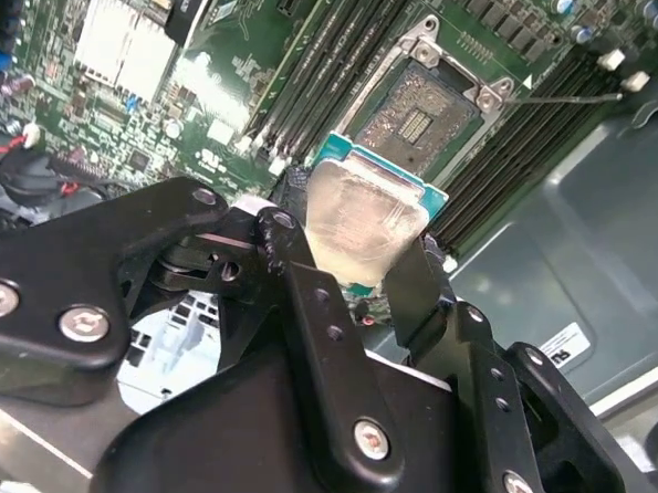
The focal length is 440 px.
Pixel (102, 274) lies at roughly 0.069 meters from the camera.
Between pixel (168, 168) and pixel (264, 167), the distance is 0.062 meters.
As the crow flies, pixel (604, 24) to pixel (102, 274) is 0.271 meters.
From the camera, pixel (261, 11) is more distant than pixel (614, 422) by 0.050 meters.
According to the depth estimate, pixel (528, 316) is 0.242 meters from the camera.
